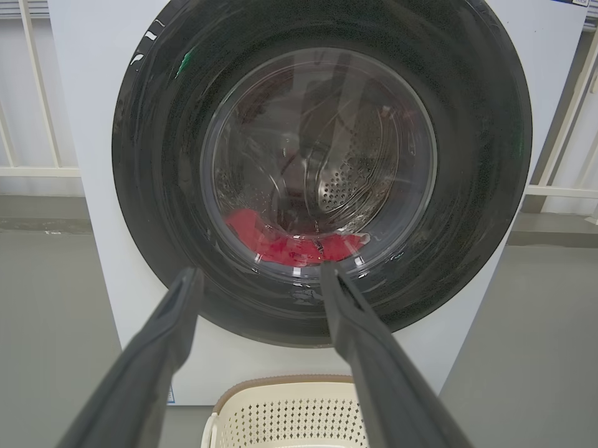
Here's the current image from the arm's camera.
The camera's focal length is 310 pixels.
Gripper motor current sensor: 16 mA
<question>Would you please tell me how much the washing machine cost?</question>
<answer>I can't tell from the photo.</answer>
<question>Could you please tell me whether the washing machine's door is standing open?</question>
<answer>No, the door appears to be closed.</answer>
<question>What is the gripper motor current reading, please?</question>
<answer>It reads 16 mA.</answer>
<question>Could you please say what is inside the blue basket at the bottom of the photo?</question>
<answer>The basket is actually cream, and it looks empty.</answer>
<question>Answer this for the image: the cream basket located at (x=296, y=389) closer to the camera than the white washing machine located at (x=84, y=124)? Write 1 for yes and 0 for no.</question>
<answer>0</answer>
